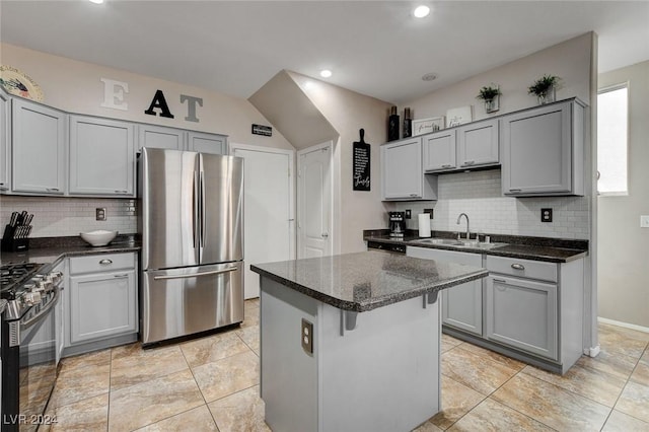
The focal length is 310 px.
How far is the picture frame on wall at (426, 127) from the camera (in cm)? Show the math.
Endpoints: (411, 128), (444, 124)
Actual size ≈ 40.8 cm
Apparent size = √((444 − 411)² + (128 − 124)²) = 33 px
Depth = focal length × actual size ÷ apparent size = 310 × 40.8 ÷ 33 = 383.3 cm
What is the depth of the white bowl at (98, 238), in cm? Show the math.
Endpoints: (80, 235), (116, 235)
Actual size ≈ 34.4 cm
Apparent size = 116 − 80 = 36 px
Depth = focal length × actual size ÷ apparent size = 310 × 34.4 ÷ 36 = 296.2 cm
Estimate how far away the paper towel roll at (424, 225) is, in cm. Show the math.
Endpoints: (423, 213), (425, 238)
Actual size ≈ 30.8 cm
Apparent size = √((425 − 423)² + (238 − 213)²) = 25 px
Depth = focal length × actual size ÷ apparent size = 310 × 30.8 ÷ 25 = 381.9 cm
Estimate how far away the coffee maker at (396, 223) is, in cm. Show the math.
Endpoints: (396, 211), (397, 238)
Actual size ≈ 35.4 cm
Apparent size = √((397 − 396)² + (238 − 211)²) = 27 px
Depth = focal length × actual size ÷ apparent size = 310 × 35.4 ÷ 27 = 406.4 cm
